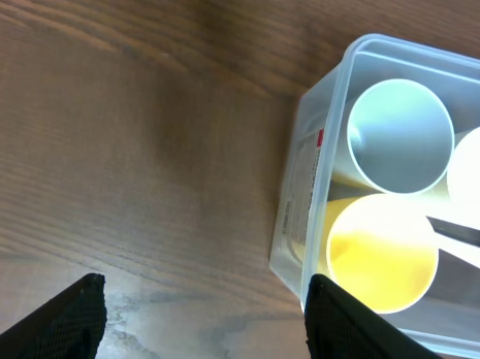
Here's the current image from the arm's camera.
Relative to the jaws, the side-to-side position of the container at pixel (468, 319) is 25 cm to the right.
The cup at pixel (396, 140) is positioned to the gripper's right.
To face the container at pixel (468, 319) head-on, the arm should shift in its camera frame down.
The distance between the lens and the container at pixel (468, 319) is 31 cm.
